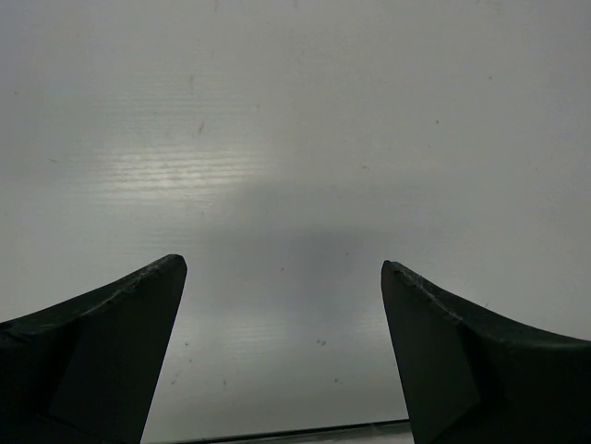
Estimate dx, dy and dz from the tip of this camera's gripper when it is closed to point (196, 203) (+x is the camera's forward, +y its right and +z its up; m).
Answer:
(0.151, -0.076, 0.034)

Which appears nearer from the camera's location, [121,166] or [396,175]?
[121,166]

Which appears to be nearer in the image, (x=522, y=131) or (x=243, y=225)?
(x=243, y=225)

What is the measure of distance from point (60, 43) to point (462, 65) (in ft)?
1.083

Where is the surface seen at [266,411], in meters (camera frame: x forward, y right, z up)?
(0.327, -0.026, -0.168)

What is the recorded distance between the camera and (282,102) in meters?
0.301

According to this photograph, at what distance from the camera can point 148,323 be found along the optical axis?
0.382 ft

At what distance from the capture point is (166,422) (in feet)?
1.036

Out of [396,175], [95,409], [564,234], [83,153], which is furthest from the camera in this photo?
[564,234]

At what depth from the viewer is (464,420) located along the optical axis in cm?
7.6

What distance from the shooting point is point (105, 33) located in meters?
0.278

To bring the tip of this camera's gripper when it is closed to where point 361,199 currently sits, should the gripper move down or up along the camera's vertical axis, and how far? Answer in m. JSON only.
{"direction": "up", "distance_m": 0.040}

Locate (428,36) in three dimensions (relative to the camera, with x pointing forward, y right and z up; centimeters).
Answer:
(31.1, 11.5, 16.3)

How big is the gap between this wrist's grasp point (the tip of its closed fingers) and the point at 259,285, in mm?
171

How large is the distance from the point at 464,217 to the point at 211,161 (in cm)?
23.2

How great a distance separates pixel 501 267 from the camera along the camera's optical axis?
1.130ft

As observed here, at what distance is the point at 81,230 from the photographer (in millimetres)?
291

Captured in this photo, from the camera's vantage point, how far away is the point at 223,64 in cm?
29.2

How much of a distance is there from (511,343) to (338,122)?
26.8cm

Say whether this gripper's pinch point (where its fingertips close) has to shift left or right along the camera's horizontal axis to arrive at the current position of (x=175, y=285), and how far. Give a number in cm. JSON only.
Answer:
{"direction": "left", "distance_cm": 4.1}

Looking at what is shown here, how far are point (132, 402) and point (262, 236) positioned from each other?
0.691 feet

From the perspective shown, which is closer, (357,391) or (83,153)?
(83,153)

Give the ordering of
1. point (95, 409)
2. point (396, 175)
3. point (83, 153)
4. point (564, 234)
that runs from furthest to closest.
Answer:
point (564, 234) > point (396, 175) > point (83, 153) > point (95, 409)

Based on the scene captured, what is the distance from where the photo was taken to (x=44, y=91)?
0.276 meters

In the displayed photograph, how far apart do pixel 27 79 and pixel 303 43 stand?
216mm

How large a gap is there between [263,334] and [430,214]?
0.607 ft

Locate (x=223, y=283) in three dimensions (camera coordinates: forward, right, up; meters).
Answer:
(0.310, -0.061, -0.050)
